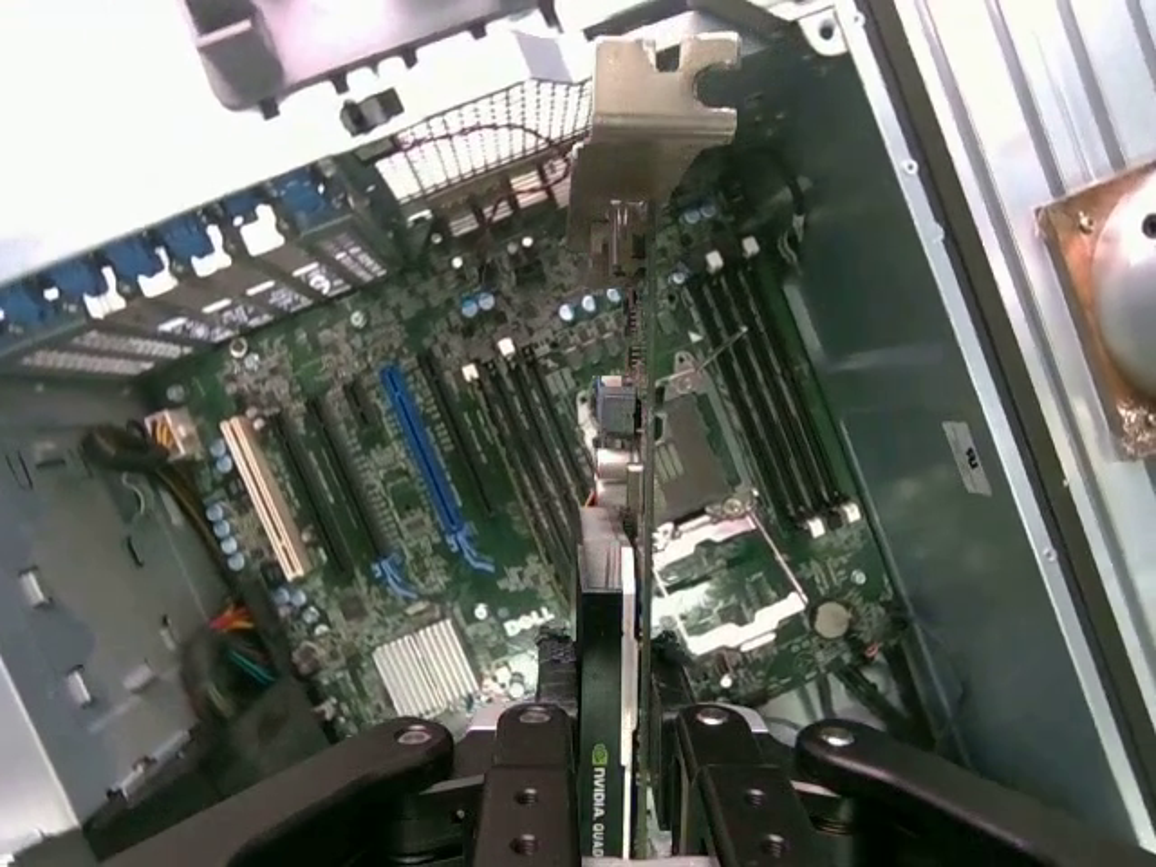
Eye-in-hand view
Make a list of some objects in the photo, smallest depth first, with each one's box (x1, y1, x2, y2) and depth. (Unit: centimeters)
- green motherboard: [154, 206, 892, 735]; 36.7 cm
- copper metal plate: [1037, 164, 1156, 459]; 40.4 cm

